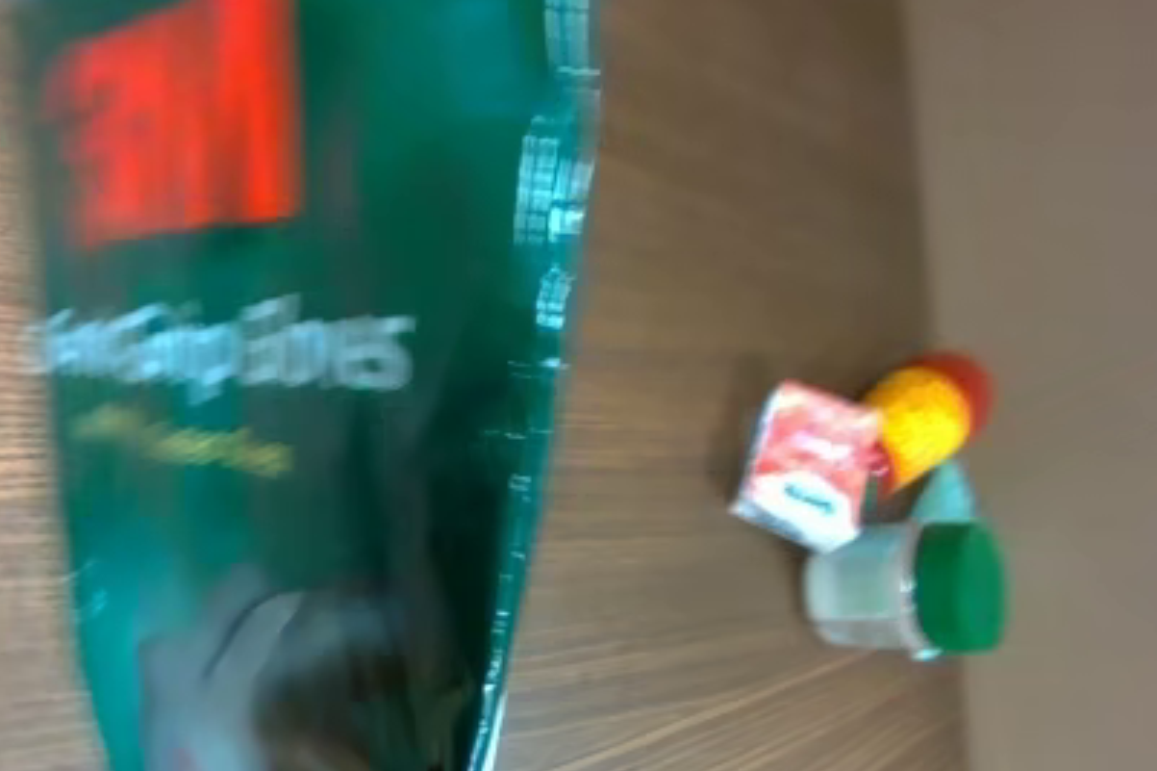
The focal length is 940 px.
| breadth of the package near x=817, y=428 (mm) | 58 |
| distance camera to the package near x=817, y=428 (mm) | 454 |
